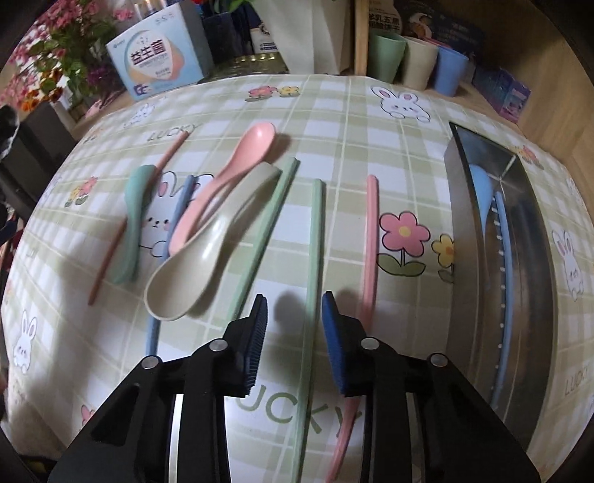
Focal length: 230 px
Prompt: Which has more distance from the camera: the point at x=349, y=95 or the green chopstick at x=314, y=238? Use a full sentence.
Response: Between the green chopstick at x=314, y=238 and the point at x=349, y=95, the greater distance from the camera belongs to the point at x=349, y=95.

Prompt: Which one is deeper in the image, the point at x=350, y=439 or the spoon at x=481, y=193? Use a full sentence.
Response: Out of the spoon at x=481, y=193 and the point at x=350, y=439, the one further from the camera is the spoon at x=481, y=193.

Prompt: Distance of the point at x=362, y=88 from the lens? No need to be exact. Use a full sentence.
Response: Judging by eye, the point at x=362, y=88 is 27 cm from the camera.

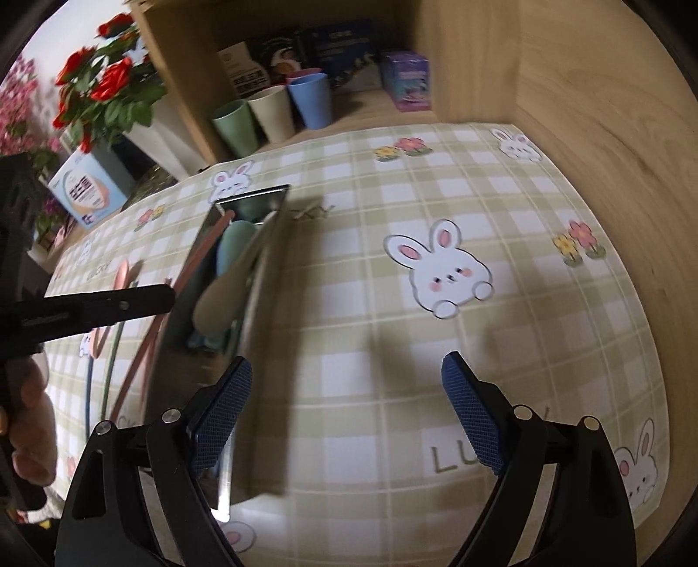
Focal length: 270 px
Prompt: Which has more distance from the camera: the point at x=243, y=135 or the tray at x=262, y=279? Use a full sentence.
Response: Between the tray at x=262, y=279 and the point at x=243, y=135, the greater distance from the camera belongs to the point at x=243, y=135.

Prompt: Which one is deeper in the image, the point at x=217, y=213 or the point at x=328, y=150? Use a full sentence.
Response: Out of the point at x=328, y=150 and the point at x=217, y=213, the one further from the camera is the point at x=328, y=150.

Prompt: Distance of the point at x=220, y=401 from the lens? No need to be exact. Use a full sentence.
Response: Judging by eye, the point at x=220, y=401 is 8 cm from the camera.

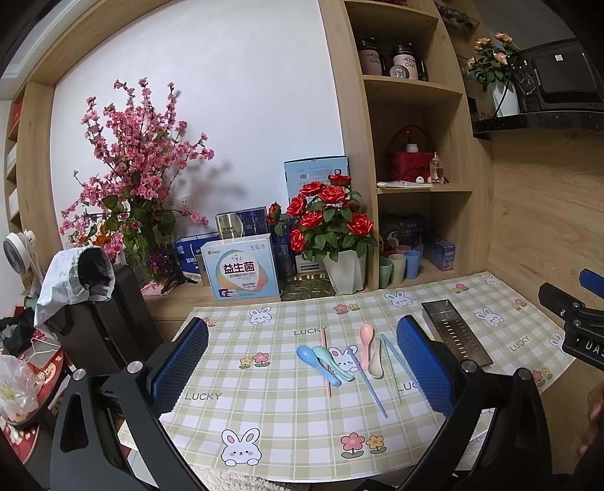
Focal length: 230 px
Prompt: Which has more distance from the camera: the beige spoon at x=376, y=365 or the checked bunny tablecloth at x=287, y=423? Use a full sentence.
Response: Between the checked bunny tablecloth at x=287, y=423 and the beige spoon at x=376, y=365, the greater distance from the camera belongs to the beige spoon.

Prompt: Which one is deeper in the image, the pink spoon at x=366, y=336 or the point at x=150, y=111? Use a full sentence.
Response: Out of the point at x=150, y=111 and the pink spoon at x=366, y=336, the one further from the camera is the point at x=150, y=111.

Prompt: Distance of the probiotic box at x=240, y=270 from the lens? No need to be exact. Use a full sentence.
Response: Judging by eye, the probiotic box at x=240, y=270 is 87 cm from the camera.

